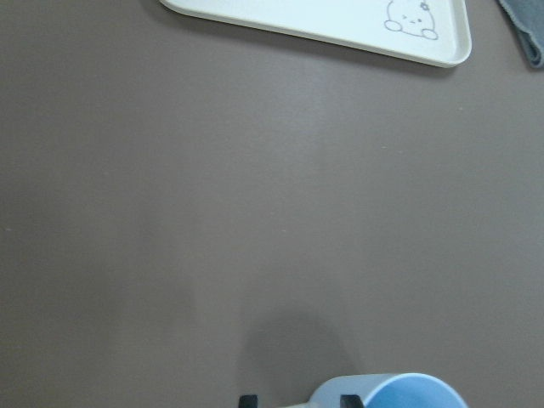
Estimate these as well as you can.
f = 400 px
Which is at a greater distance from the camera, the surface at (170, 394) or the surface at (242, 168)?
surface at (242, 168)
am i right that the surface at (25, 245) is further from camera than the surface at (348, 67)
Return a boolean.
false
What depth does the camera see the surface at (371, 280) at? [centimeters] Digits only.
32
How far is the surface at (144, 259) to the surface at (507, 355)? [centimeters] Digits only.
31
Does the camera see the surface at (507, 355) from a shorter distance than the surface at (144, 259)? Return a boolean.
false
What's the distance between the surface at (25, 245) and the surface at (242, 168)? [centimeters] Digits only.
15
